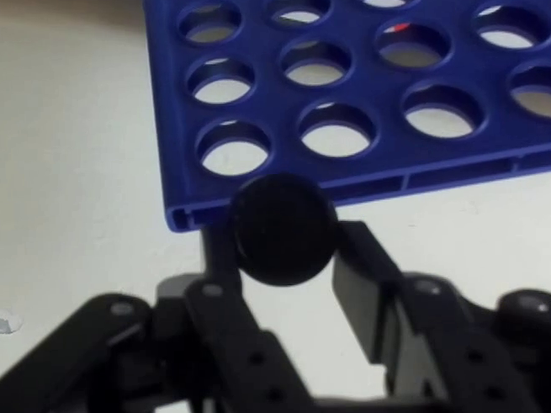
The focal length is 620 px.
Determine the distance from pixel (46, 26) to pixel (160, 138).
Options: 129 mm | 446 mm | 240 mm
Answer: 240 mm
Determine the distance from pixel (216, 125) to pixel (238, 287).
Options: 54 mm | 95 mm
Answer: 95 mm
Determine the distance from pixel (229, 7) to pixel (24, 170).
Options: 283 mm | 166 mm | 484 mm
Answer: 166 mm
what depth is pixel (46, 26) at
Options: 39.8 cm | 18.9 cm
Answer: 39.8 cm
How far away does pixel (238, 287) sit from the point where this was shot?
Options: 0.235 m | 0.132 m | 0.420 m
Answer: 0.132 m
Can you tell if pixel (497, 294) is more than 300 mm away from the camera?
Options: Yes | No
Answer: Yes
